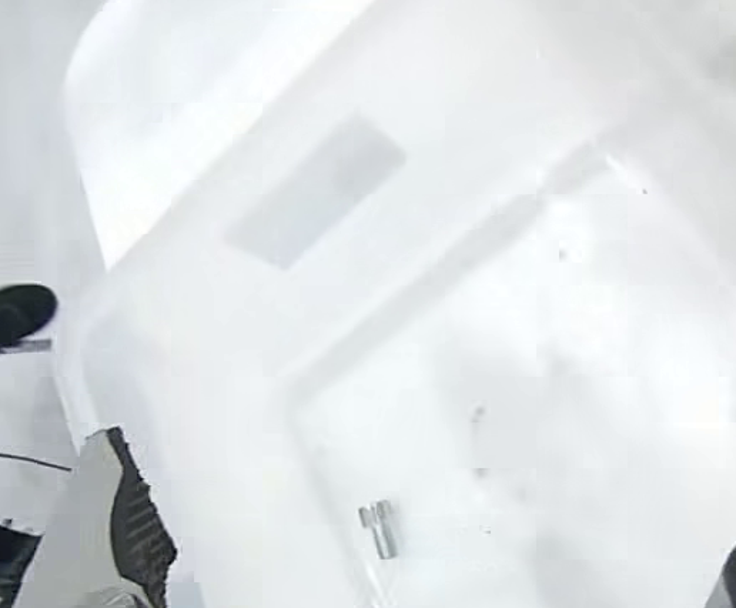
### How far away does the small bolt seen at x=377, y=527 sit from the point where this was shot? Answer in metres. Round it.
Around 0.26 metres

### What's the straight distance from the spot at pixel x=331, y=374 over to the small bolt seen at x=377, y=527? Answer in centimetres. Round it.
Around 7 centimetres

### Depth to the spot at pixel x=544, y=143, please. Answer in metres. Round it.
Around 0.26 metres

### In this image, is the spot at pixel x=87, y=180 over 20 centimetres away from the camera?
Yep

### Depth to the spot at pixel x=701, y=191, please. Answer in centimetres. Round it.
Around 22 centimetres

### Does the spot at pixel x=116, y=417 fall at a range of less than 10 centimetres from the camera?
Nope

